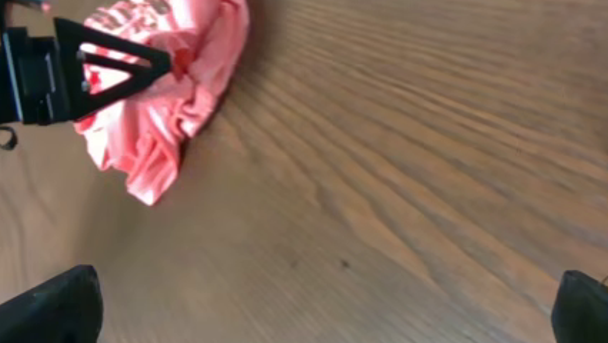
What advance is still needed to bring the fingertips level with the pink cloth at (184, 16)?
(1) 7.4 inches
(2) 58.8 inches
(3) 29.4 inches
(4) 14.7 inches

(4) 14.7 inches

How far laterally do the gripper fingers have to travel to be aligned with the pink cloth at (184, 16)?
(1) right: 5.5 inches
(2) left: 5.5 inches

(2) left: 5.5 inches

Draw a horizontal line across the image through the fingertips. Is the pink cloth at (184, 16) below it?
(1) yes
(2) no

(2) no

